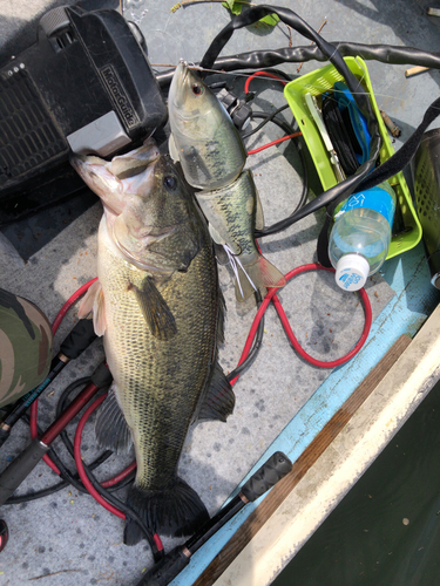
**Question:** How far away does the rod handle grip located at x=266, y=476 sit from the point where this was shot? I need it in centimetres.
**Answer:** 51.4 centimetres.

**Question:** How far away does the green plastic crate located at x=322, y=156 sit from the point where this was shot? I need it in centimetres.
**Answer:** 56.1 centimetres.

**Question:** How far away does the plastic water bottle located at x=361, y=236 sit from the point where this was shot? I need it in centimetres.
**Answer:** 53.5 centimetres.

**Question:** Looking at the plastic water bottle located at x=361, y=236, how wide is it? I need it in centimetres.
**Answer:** 7.0 centimetres.

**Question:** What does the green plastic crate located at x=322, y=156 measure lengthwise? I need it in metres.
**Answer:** 0.249 metres.

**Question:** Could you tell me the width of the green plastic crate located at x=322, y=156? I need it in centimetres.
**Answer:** 9.9 centimetres.

